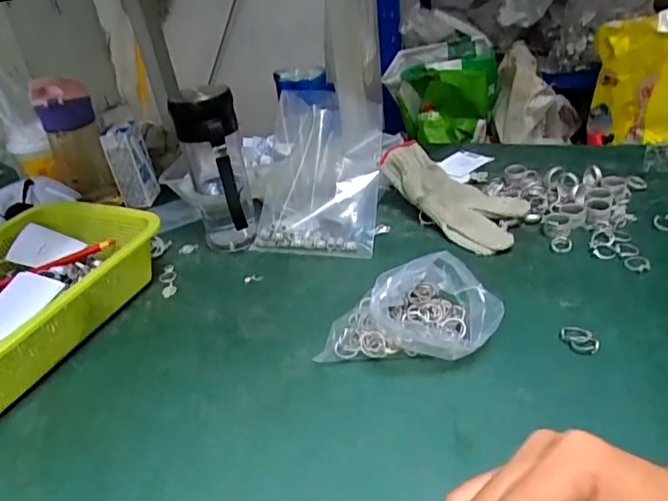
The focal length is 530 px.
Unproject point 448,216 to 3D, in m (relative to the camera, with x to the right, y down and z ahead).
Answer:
(0.130, -0.038, 0.601)

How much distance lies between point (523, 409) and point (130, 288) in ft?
1.308

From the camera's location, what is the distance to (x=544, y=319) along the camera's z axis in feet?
1.512

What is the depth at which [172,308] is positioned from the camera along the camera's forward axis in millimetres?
552

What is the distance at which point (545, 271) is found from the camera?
0.521 m

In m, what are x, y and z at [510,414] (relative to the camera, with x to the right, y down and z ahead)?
(0.125, 0.116, 0.377)

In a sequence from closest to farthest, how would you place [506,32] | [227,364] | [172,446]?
[172,446] < [227,364] < [506,32]

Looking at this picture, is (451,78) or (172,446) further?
(451,78)

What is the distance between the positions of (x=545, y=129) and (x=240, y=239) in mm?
1240

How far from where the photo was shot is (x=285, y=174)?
646 mm

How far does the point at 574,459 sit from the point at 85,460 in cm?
35.6

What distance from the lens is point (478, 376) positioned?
41.3 cm

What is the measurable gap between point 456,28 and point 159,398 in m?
1.486

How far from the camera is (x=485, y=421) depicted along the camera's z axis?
0.377m

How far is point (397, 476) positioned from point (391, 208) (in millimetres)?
376

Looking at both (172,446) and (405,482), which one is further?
(172,446)

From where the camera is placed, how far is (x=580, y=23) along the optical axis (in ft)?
4.673

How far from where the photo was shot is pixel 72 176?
0.730 metres

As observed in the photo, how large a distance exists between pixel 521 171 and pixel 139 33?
0.594m

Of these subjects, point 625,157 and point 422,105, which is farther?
point 422,105

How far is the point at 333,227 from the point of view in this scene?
2.053 ft

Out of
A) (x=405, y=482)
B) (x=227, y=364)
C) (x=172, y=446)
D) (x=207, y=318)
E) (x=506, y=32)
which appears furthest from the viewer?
(x=506, y=32)

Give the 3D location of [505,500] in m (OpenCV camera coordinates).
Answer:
(0.066, 0.096, 0.205)
